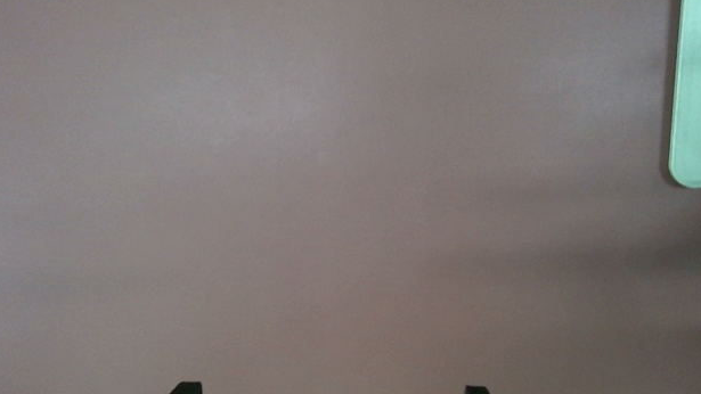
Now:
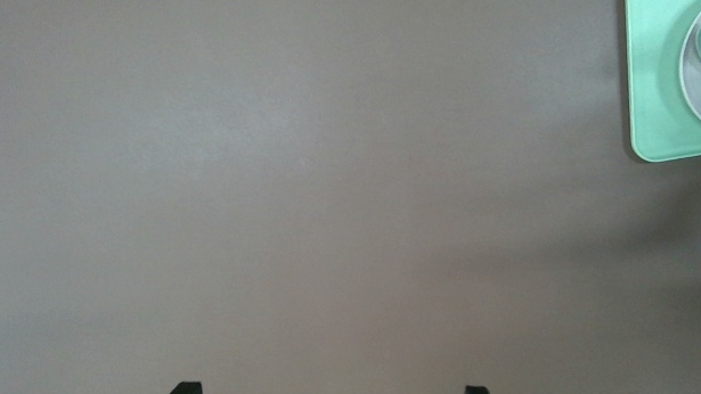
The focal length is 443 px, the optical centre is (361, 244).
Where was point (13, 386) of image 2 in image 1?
[10, 356]
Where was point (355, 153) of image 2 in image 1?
[376, 150]
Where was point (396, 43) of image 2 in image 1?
[430, 39]
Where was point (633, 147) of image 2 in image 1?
[670, 170]
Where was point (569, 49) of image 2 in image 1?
[613, 60]
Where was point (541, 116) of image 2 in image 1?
[576, 129]
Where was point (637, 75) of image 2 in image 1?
[684, 94]
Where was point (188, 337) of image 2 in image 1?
[189, 324]
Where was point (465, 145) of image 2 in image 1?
[492, 152]
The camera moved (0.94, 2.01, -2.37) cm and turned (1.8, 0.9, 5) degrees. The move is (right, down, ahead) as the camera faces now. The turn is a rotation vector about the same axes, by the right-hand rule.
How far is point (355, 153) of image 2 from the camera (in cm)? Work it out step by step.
In image 1: (376, 150)
Lens distortion: small
With the camera's turn undone = (376, 150) rotated by (-1.8, -0.9, -5) degrees = (361, 164)
Shift in y = 164 - 153 = 11 px
Pixels from centre = 164 - 244 = -80 px
Depth = (focal length · move down - pixels from centre · move ahead) / shift = (443 · 2.01 - (-80) · (-2.37)) / 11 = (890.43 - 189.6) / 11 = 700.83 / 11 = 63.7 cm
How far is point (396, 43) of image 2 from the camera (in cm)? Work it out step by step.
In image 1: (430, 39)
Lens distortion: small
With the camera's turn undone = (430, 39) rotated by (-1.8, -0.9, -5) degrees = (405, 51)
Shift in x = 405 - 396 = 9 px, too small to triangulate
Depth by eye ≈ 59.6 cm
